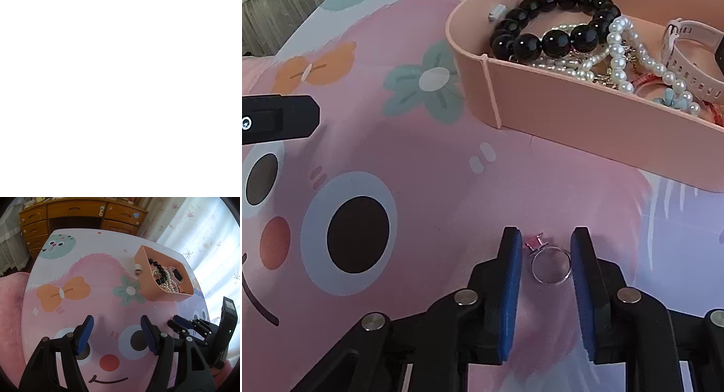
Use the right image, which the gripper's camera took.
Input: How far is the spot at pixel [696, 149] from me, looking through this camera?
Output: ~10.0 cm
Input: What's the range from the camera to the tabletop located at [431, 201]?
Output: ~14.9 cm
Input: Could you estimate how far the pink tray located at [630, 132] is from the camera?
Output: ~11.3 cm
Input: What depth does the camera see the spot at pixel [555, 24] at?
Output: ~18.0 cm
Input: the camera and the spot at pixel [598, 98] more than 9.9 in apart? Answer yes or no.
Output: No
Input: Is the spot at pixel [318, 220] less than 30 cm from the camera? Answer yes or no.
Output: Yes
